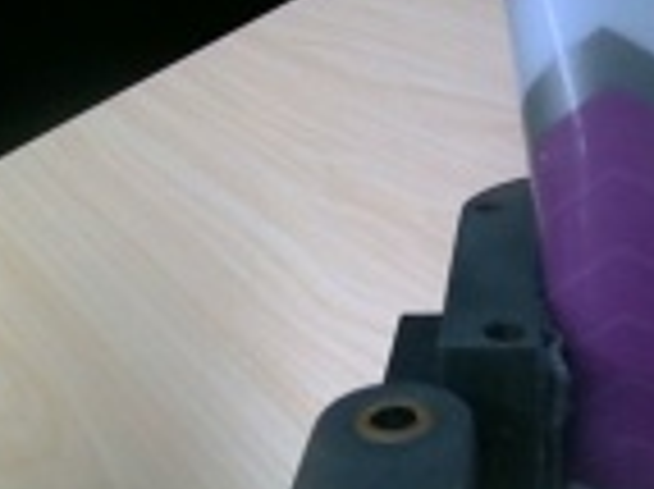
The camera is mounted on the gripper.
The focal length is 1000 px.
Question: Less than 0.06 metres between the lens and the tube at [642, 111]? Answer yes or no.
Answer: no

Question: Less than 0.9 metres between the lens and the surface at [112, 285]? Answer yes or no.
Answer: yes

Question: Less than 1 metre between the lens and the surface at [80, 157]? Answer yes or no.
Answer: yes

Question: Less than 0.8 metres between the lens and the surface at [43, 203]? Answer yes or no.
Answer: yes

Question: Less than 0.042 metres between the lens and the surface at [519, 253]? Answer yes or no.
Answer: no

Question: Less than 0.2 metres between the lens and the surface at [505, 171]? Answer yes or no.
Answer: no

